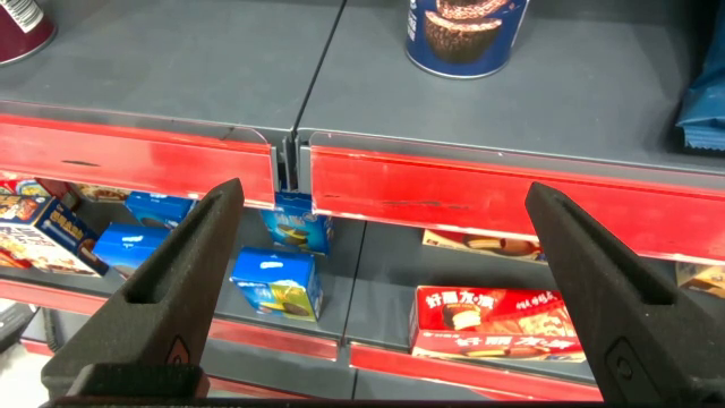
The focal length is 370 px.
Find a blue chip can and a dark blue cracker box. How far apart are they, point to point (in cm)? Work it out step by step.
Blue chip can: at (461, 30), depth ≈ 19.9 cm
Dark blue cracker box: at (275, 278), depth ≈ 47.8 cm
Offset in the image plane ≈ 25.0 cm
Depth offset = 47.8 - 19.9 = 27.9 cm
Total distance = √(offset in the image plane² + depth offset²) = √(25.0² + 27.9²) = 37.5 cm
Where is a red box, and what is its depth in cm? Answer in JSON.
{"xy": [477, 323], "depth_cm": 45.0}
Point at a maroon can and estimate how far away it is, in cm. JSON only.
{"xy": [26, 24], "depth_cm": 24.8}
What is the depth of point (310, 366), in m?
0.66
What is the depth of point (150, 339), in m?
0.07
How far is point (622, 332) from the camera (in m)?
0.08
